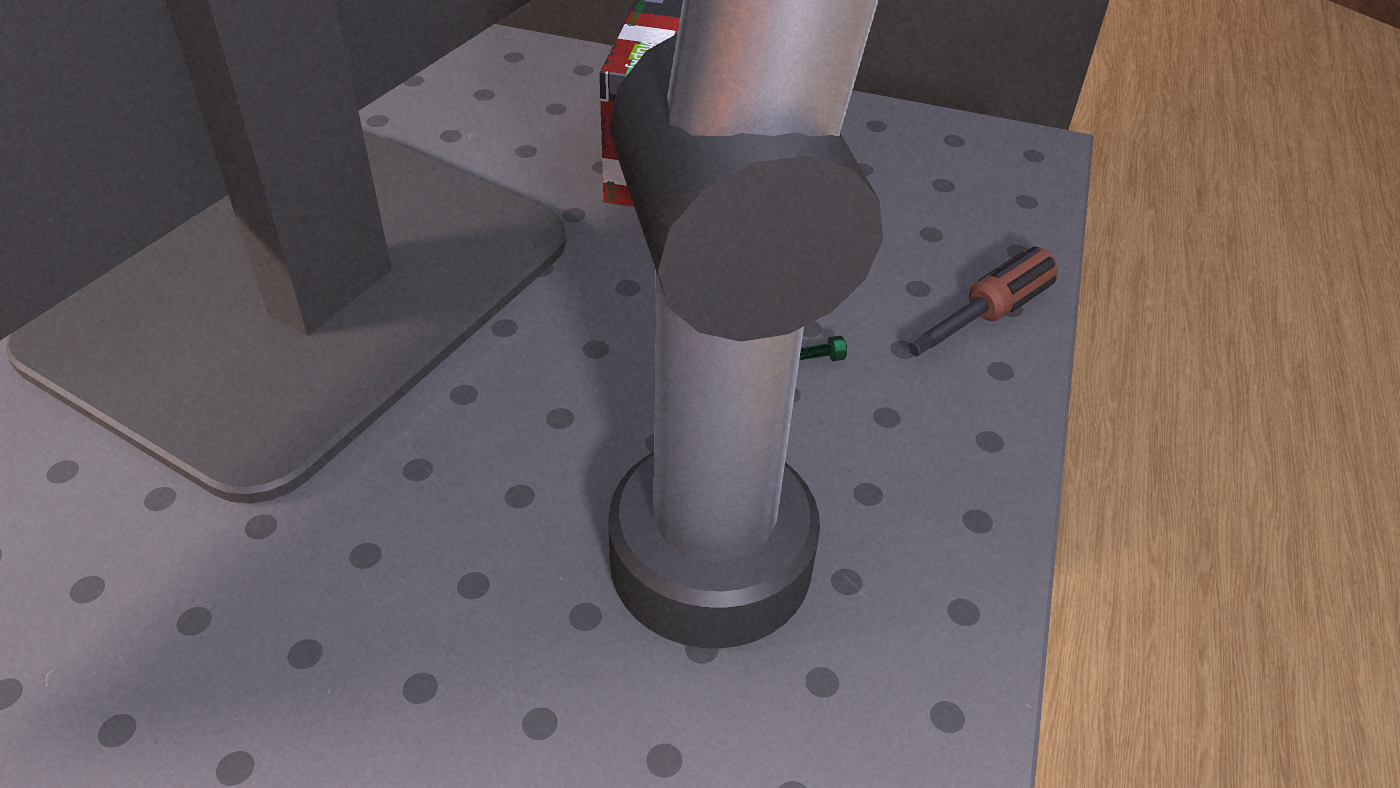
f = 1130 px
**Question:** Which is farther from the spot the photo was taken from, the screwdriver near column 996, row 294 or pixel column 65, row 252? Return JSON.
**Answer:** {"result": "screwdriver near column 996, row 294"}

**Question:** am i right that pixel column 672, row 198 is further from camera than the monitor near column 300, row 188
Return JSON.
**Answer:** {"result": false}

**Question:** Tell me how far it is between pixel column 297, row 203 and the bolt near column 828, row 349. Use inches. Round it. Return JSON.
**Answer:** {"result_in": 9}

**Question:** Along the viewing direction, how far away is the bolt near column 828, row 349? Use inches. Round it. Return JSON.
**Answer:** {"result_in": 20}

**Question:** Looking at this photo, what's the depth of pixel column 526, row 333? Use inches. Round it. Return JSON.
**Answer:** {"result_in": 21}

